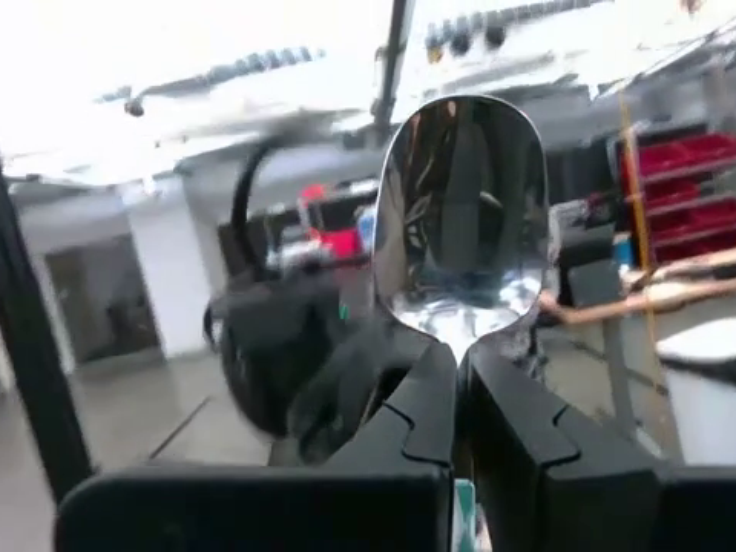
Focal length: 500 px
Operator: Is it the case that the shiny metal spoon at x=460, y=215 is closer to the camera than the spot at x=617, y=312?
Robot: yes
Operator: I need the depth offset of the spot at x=100, y=72 relative to the spot at x=683, y=281, please. Report lengths in metres. Answer in a sentence.
Robot: Relative to the spot at x=683, y=281, the spot at x=100, y=72 is further back by 1.47 m.
Operator: The spot at x=166, y=351 nearer to the lens than the spot at x=106, y=440?
Robot: no
Operator: How far does the camera sit from the spot at x=80, y=154? Report lengths in metres. Answer in a sentence.
Robot: The range from the camera to the spot at x=80, y=154 is 4.66 m.
Operator: depth from camera for the spot at x=595, y=97
Report lengths in metres. Answer in a sentence.
Robot: The range from the camera to the spot at x=595, y=97 is 4.72 m.
Operator: What's the distance between the shiny metal spoon at x=460, y=215 and the spot at x=683, y=281? Report lengths in metres. Answer in a sentence.
Robot: The direct distance between the shiny metal spoon at x=460, y=215 and the spot at x=683, y=281 works out to 2.49 m.
Operator: How far is the spot at x=80, y=154 away from the spot at x=106, y=440? Report lengths in metres. Answer in a sentence.
Robot: From the spot at x=80, y=154 to the spot at x=106, y=440 it is 2.53 m.
